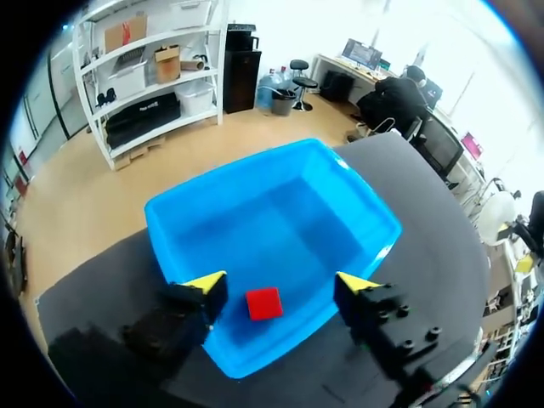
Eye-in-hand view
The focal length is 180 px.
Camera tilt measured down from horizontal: 55 degrees
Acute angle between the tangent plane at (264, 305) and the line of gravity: 88 degrees
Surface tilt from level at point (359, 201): 87 degrees
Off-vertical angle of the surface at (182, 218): 4 degrees
